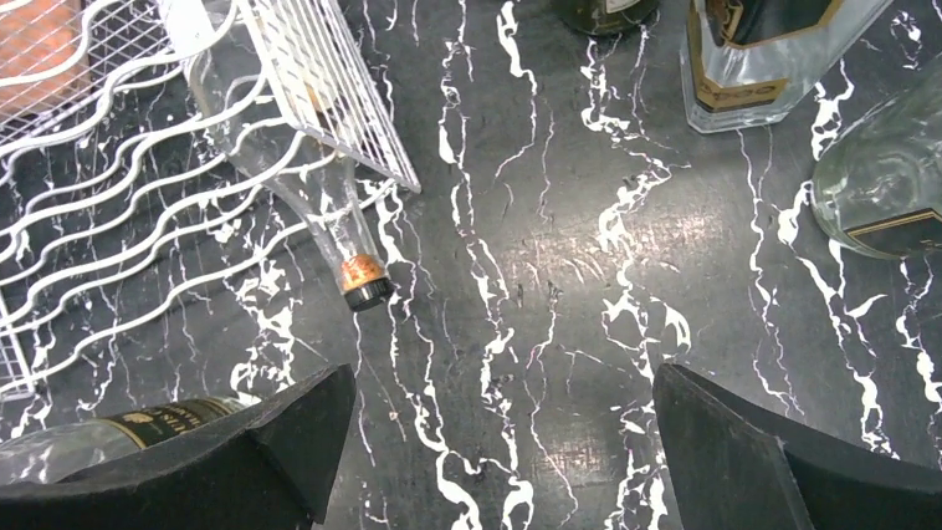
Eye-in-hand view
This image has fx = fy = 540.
To tow the wine bottle at x=41, y=457 further from the centre of the photo, which side of it should the rope be tied to, left or right?

Left.

If the robot turns its camera a little to the left, does the wine bottle at x=41, y=457 move toward the middle of the view?

Yes.

